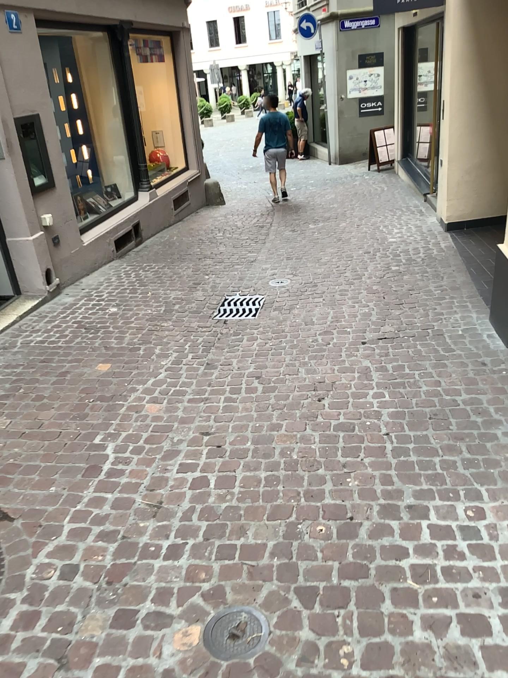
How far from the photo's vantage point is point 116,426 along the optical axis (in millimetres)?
3021

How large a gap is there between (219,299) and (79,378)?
65.1 inches

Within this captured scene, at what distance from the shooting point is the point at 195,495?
2428 millimetres

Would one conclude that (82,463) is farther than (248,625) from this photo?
Yes

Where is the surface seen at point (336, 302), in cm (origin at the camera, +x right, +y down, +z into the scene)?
(68, -24, 455)

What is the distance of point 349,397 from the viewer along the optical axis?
3092 mm

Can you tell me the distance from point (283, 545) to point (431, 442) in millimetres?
926

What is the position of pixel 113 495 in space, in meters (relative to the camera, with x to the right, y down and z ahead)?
(-0.61, 0.72, 2.47)

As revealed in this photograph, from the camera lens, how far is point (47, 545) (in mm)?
2199

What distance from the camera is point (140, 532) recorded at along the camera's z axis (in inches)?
88.0

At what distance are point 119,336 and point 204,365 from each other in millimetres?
914

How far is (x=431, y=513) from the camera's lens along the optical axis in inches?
84.9

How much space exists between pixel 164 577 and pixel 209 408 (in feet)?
4.02

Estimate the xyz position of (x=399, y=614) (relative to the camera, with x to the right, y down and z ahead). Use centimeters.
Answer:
(46, 88, 175)

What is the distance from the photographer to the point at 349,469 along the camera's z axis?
97.9 inches

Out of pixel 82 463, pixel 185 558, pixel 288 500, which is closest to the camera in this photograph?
pixel 185 558

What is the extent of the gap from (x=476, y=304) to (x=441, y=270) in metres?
0.89

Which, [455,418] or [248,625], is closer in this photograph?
[248,625]

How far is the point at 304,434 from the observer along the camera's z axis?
2791 millimetres

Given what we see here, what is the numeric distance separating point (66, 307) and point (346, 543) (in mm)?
3652

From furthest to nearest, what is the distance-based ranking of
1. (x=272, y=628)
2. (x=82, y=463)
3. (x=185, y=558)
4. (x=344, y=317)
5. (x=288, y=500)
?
(x=344, y=317) → (x=82, y=463) → (x=288, y=500) → (x=185, y=558) → (x=272, y=628)

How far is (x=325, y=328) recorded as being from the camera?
4.07 m

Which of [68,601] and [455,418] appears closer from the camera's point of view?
[68,601]
